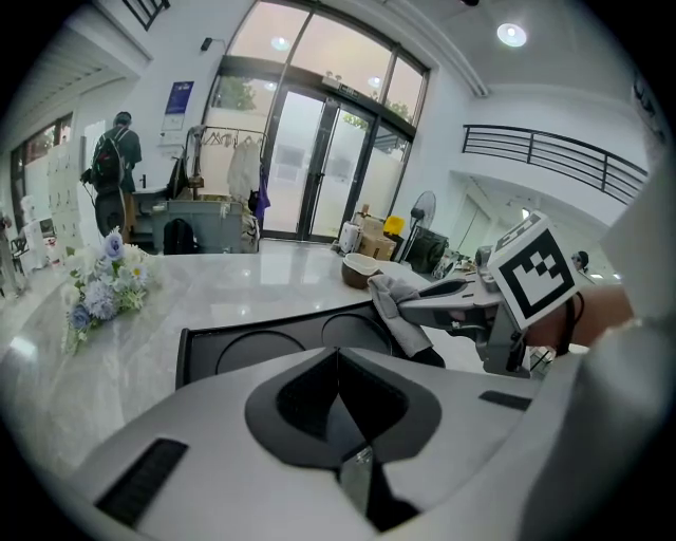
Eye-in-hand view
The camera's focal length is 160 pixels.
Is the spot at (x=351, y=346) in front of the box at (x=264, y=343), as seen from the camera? no
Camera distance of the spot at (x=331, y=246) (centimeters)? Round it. 291
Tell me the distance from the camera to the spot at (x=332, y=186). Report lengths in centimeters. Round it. 251
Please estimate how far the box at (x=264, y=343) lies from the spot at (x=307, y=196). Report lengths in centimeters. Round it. 267
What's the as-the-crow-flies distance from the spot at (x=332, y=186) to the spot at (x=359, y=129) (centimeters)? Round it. 112
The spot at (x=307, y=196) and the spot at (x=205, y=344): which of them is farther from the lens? spot at (x=307, y=196)
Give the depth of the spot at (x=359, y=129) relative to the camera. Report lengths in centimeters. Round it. 216
